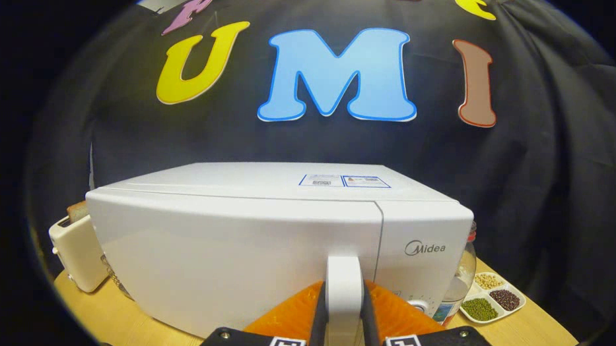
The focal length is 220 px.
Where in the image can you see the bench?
[128, 328]

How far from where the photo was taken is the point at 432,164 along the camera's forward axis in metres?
0.437

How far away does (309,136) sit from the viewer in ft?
1.530

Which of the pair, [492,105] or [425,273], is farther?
[492,105]

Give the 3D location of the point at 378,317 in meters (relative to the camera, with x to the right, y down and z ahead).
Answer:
(0.031, 0.079, 0.077)

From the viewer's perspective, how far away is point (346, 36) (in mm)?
431

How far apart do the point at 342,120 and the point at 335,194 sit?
0.331 meters

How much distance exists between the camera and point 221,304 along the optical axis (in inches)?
5.46

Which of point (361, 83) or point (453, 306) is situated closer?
point (453, 306)

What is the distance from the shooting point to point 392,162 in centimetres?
44.7

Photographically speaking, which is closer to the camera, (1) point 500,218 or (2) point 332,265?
(2) point 332,265

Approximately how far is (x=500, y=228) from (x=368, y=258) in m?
0.599

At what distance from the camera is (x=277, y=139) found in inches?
18.82

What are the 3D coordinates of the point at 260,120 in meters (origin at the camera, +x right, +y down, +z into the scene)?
(-0.112, -0.140, 0.480)

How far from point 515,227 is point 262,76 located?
2.751 ft

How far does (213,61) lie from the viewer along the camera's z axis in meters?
0.478

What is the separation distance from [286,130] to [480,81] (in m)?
0.531

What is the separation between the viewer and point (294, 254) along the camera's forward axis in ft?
0.412
